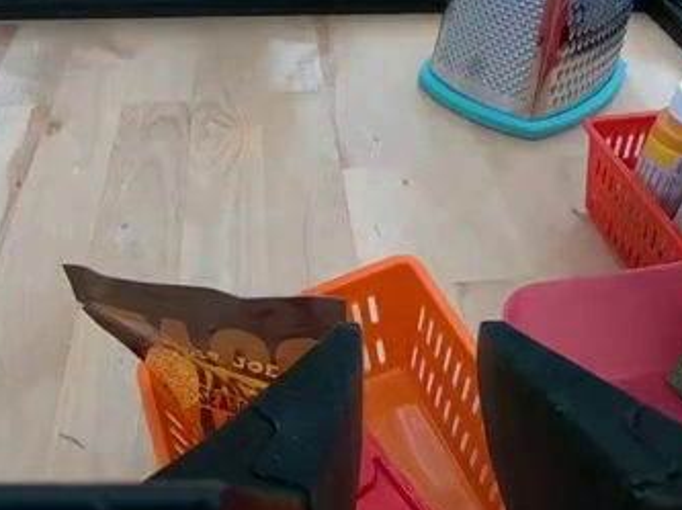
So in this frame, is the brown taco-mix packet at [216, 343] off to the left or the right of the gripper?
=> Left
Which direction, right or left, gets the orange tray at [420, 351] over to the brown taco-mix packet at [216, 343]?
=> Left
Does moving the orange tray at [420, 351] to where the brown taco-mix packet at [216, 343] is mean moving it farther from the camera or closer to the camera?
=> Closer
